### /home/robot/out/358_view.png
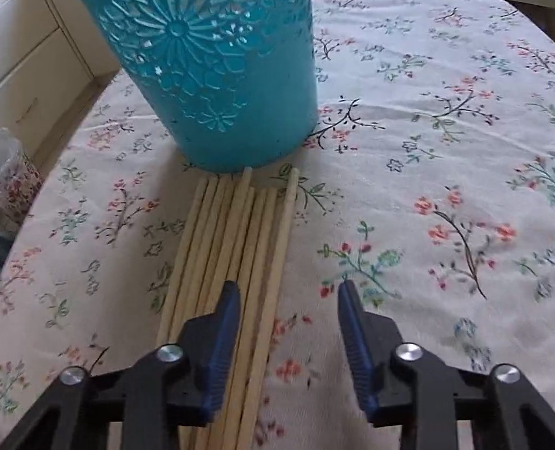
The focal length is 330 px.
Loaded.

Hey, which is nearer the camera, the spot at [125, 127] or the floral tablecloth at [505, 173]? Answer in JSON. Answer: {"answer": "floral tablecloth at [505, 173]"}
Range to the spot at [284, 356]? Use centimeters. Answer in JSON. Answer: {"answer_cm": 13.1}
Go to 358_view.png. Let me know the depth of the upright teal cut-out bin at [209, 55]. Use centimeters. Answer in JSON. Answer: {"answer_cm": 13.1}
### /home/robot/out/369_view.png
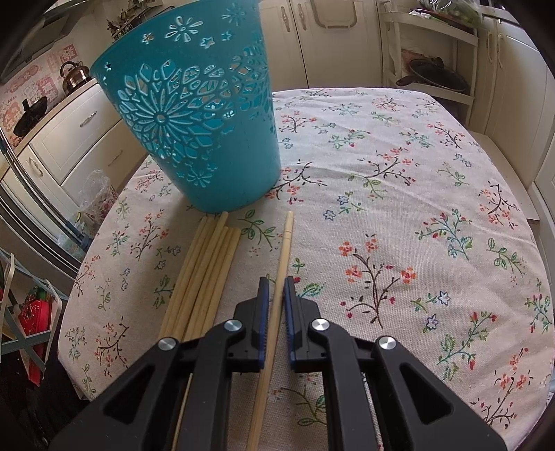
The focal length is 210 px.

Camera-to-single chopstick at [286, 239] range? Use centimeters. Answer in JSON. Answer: {"answer_cm": 15.0}
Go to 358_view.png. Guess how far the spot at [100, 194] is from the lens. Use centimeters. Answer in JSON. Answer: {"answer_cm": 22.0}
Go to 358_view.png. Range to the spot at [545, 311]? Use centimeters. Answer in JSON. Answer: {"answer_cm": 10.6}
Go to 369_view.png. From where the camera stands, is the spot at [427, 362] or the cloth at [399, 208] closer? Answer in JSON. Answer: {"answer": "spot at [427, 362]"}
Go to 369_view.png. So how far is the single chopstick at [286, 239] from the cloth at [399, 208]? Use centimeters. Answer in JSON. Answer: {"answer_cm": 9.0}
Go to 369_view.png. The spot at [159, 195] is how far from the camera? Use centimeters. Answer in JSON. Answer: {"answer_cm": 22.2}
